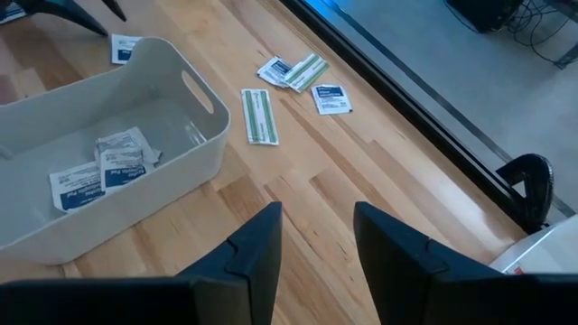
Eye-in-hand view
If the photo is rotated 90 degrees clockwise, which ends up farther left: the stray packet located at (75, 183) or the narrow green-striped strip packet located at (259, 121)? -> the stray packet
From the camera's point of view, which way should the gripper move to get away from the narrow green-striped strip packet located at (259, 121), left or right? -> right
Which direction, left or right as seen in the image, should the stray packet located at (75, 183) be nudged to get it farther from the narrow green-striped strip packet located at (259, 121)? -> left
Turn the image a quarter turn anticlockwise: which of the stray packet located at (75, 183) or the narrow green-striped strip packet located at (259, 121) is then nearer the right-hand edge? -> the stray packet
